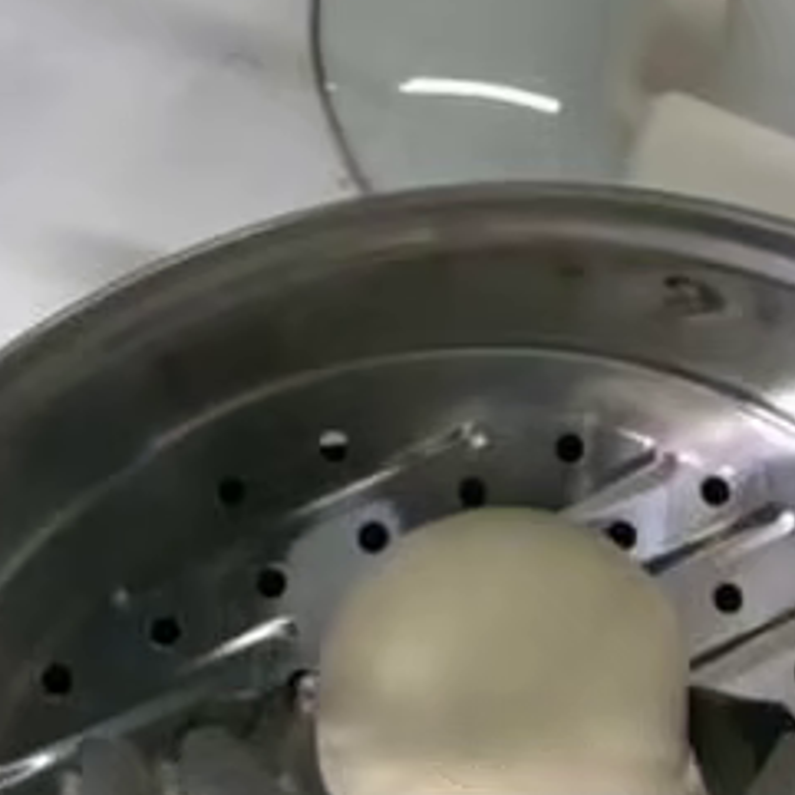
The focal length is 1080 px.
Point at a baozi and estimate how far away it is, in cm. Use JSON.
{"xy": [499, 644], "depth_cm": 19.9}
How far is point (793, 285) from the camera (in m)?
0.199
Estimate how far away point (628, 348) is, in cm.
23.6
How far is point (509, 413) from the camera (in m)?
0.249
